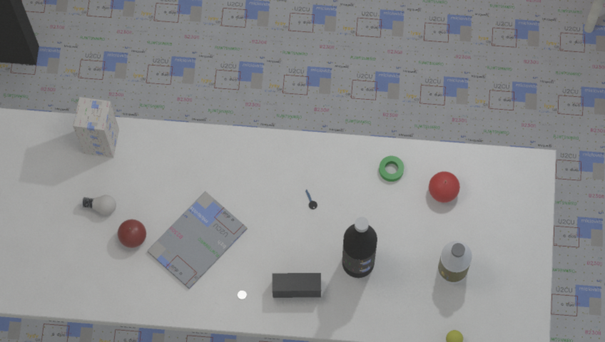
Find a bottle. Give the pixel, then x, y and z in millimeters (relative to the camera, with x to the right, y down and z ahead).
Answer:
(359, 249), at (125, 173, 3612)

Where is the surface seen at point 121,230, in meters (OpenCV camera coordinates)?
(-0.419, 0.138, 3.786)

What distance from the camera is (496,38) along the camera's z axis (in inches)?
191.48

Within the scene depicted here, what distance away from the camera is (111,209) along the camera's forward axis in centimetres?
382.6

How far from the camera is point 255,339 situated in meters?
4.56

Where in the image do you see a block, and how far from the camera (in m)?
[296, 285], 3.736 m

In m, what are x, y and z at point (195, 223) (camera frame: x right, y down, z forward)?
(-0.252, 0.123, 3.839)

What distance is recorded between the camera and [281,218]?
3853 millimetres

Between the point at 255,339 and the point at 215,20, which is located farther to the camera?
the point at 215,20

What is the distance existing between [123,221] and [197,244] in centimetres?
18.8

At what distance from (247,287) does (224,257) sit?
9.2 centimetres

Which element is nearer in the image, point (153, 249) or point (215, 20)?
point (153, 249)

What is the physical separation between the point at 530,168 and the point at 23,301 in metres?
1.23

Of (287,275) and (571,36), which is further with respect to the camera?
(571,36)

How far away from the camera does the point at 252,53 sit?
4.85m

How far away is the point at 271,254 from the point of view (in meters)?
3.82

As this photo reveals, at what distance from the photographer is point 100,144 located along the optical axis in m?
3.83

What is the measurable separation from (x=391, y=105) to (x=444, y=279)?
110.4cm

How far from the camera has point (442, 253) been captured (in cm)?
369.9
